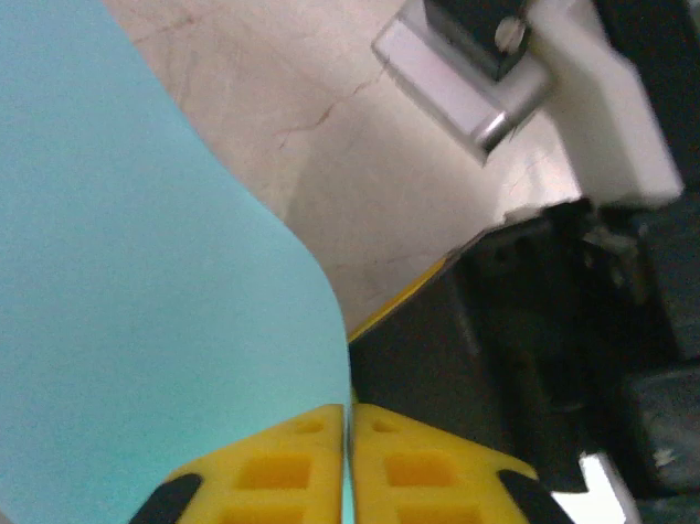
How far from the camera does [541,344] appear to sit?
0.096m

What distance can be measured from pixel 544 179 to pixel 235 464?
215 millimetres

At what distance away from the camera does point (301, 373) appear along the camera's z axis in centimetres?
13.9

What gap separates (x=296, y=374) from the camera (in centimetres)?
13.8

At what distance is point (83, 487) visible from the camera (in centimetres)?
10.5

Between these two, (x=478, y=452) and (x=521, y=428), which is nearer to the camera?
(x=478, y=452)

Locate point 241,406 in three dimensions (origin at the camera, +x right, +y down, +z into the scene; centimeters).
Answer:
(-3.2, 4.3, 12.8)

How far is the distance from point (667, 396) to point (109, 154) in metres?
0.139

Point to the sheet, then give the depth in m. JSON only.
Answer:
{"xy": [129, 285], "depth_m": 0.119}

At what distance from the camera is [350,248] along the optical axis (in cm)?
15.9

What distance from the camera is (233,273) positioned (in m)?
0.135

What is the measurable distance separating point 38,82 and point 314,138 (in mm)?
83

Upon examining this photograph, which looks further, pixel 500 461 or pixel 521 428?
pixel 521 428

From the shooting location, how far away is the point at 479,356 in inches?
3.71

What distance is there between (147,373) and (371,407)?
0.067 meters

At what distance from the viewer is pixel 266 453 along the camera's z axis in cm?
7.1

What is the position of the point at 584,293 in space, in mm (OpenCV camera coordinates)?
(51, 7, 94)
